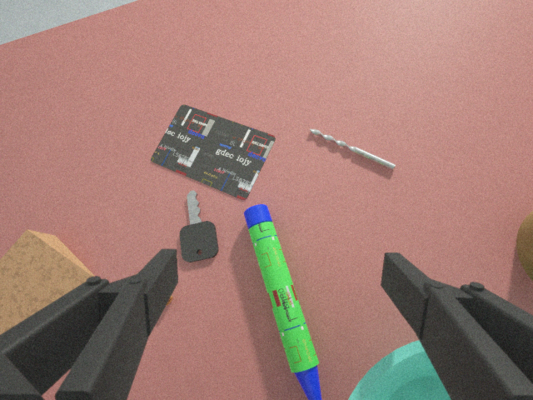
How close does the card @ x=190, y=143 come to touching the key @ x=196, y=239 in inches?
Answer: 0.3 inches
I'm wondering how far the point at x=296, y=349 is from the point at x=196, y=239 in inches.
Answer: 3.8 inches
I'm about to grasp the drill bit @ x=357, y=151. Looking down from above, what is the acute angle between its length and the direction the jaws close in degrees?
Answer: 31°
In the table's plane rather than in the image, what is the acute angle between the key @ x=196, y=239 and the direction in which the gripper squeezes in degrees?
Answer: 78°
